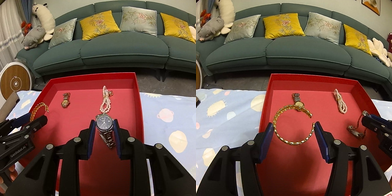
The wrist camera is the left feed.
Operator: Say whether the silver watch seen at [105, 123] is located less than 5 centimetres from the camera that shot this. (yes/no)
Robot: No.
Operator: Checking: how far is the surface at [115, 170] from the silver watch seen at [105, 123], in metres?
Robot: Approximately 0.085 metres.
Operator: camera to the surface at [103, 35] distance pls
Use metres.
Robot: Somewhere near 0.800 metres.
